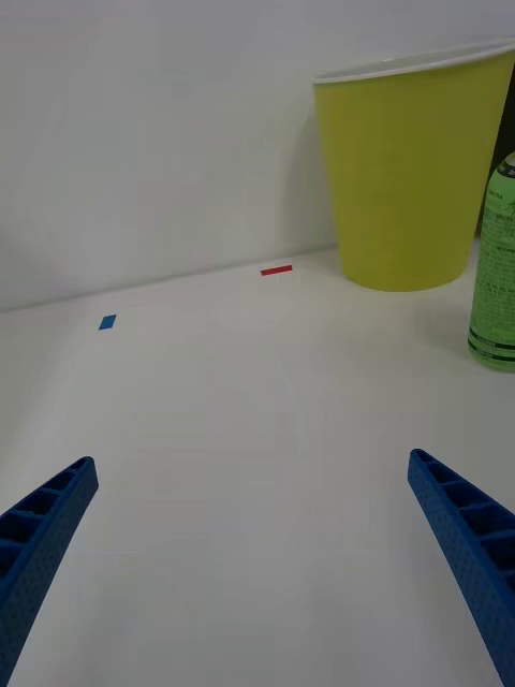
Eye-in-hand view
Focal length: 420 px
pixel of the light green bin ... (x=409, y=172)
